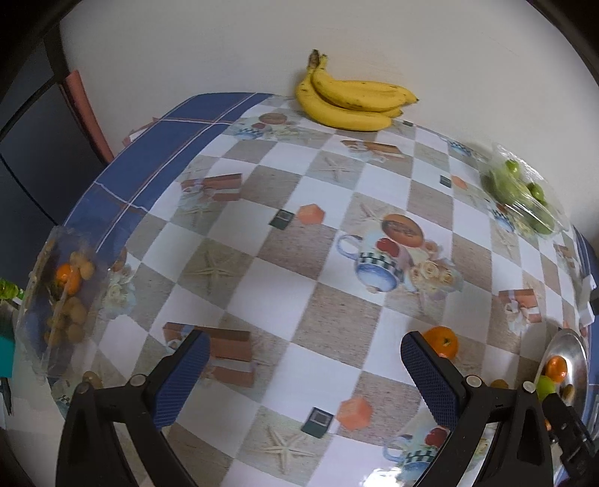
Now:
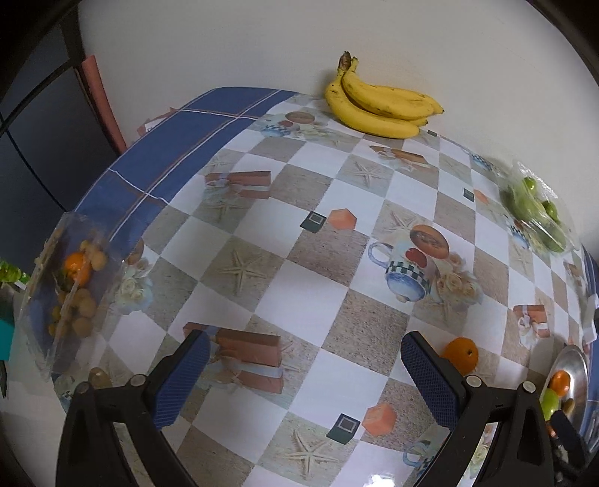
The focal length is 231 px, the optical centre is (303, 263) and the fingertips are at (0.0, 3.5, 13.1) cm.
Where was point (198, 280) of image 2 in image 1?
[175, 282]
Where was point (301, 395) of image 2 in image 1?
[273, 389]
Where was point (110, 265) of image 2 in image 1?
[97, 273]
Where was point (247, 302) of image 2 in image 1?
[219, 300]
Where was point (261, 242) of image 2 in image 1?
[232, 242]
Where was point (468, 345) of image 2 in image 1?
[446, 334]
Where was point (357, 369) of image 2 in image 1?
[328, 362]
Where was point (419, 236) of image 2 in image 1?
[390, 226]
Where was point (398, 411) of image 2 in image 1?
[374, 404]
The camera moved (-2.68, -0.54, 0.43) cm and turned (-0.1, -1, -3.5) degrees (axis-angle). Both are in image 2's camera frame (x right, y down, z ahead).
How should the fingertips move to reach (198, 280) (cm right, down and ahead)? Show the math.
Same point in image 1: (175, 282)
Lens distortion: too large to triangulate
Depth: about 21.2 cm
Right of the camera: about -10.5 cm
Down from the camera: about 1.6 cm
Offset = (right, down, depth) - fingertips = (-10.5, 1.6, 21.2) - (0.0, 3.5, 13.1) = (-10.5, -1.9, 8.1) cm
Between the fingers? no
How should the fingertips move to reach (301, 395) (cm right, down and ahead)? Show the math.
Same point in image 1: (273, 389)
Lens distortion: too large to triangulate
Depth: about 16.6 cm
Right of the camera: about -0.1 cm
Down from the camera: about 10.8 cm
Offset = (right, down, depth) - fingertips = (-0.1, 10.8, 16.6) - (0.0, 3.5, 13.1) = (-0.1, 7.3, 3.5) cm
Between the fingers? no
